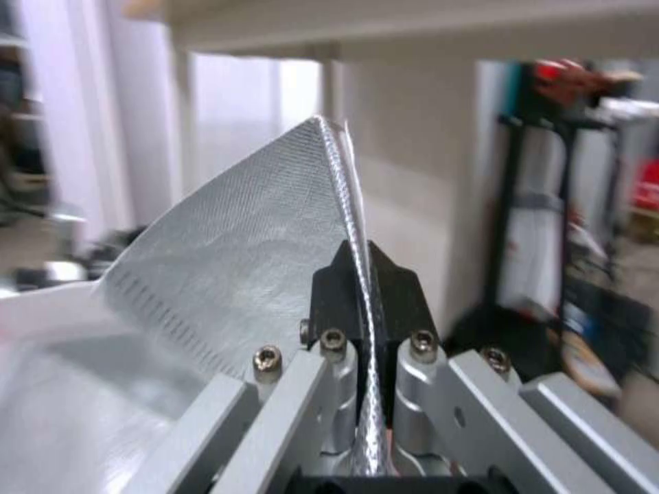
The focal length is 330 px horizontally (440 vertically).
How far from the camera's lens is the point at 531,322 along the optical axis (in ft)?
3.506

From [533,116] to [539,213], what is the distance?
0.918 ft

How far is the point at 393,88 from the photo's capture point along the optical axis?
0.942 m

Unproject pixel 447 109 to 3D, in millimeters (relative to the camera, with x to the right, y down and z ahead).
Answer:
(301, -267, 863)

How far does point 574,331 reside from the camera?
1063mm

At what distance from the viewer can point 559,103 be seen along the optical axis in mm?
871

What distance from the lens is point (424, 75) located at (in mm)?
869

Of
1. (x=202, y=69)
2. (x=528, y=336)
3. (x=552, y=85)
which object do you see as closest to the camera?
(x=552, y=85)

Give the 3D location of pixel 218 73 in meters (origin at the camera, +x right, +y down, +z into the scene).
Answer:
(-0.443, -0.510, 1.304)

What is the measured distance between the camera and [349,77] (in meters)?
1.047

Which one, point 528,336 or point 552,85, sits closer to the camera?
point 552,85

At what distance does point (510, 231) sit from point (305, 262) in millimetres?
1040

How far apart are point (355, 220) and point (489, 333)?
1039mm

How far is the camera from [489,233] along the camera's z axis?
3.559 feet

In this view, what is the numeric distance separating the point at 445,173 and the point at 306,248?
0.840m

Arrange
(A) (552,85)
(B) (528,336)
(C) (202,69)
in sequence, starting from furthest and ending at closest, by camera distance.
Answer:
(C) (202,69) → (B) (528,336) → (A) (552,85)

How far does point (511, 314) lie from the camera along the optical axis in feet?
3.597

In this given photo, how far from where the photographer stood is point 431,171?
2.990ft

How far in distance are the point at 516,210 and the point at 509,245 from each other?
8.5 centimetres

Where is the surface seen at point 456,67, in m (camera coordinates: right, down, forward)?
(0.313, -0.339, 0.837)

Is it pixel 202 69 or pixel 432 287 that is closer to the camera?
pixel 432 287

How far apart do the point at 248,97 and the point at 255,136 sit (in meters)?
0.129
